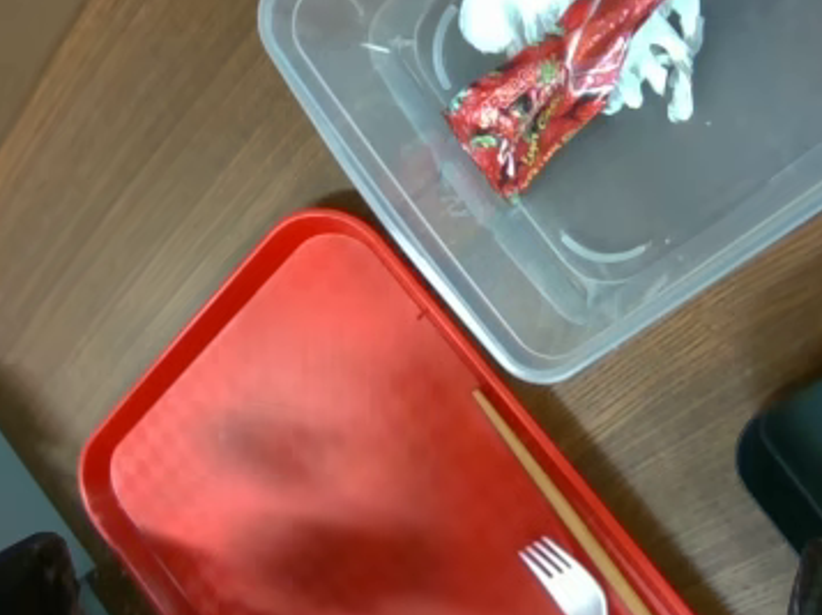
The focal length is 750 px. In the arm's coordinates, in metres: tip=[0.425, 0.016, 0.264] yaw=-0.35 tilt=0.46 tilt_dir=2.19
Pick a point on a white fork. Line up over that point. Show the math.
White fork: pixel (569, 583)
Spot straight below the gripper: (631, 318)
Error right in the image: about -0.035 m
Error up in the image: about -0.158 m
Image right, in the arm's axes = (cos(yaw), sin(yaw)) = (cos(-0.35), sin(-0.35)) = (0.939, -0.343)
Image up, in the arm's axes = (-sin(yaw), cos(yaw)) = (0.343, 0.939)
Move = error right * image right + error up * image up = -0.035 * (0.939, -0.343) + (-0.158) * (0.343, 0.939) = (-0.087, -0.136) m
Target = tip + move = (0.425, 0.016) + (-0.087, -0.136) = (0.338, -0.120) m
Length of the move = sqrt((-0.087)^2 + (-0.136)^2) = 0.161 m
Lined up already (within 0.02 m)? 0.161 >= 0.02, so no
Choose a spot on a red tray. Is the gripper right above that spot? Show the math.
Red tray: pixel (318, 507)
Spot straight below the gripper: (631, 318)
Error right in the image: about -0.186 m
Error up in the image: about -0.148 m
Image right, in the arm's axes = (cos(yaw), sin(yaw)) = (cos(-0.35), sin(-0.35)) = (0.939, -0.343)
Image up, in the arm's axes = (-sin(yaw), cos(yaw)) = (0.343, 0.939)
Move = error right * image right + error up * image up = -0.186 * (0.939, -0.343) + (-0.148) * (0.343, 0.939) = (-0.225, -0.075) m
Target = tip + move = (0.425, 0.016) + (-0.225, -0.075) = (0.200, -0.059) m
Length of the move = sqrt((-0.225)^2 + (-0.075)^2) = 0.237 m
Lined up (within 0.02 m)? 0.237 >= 0.02, so no
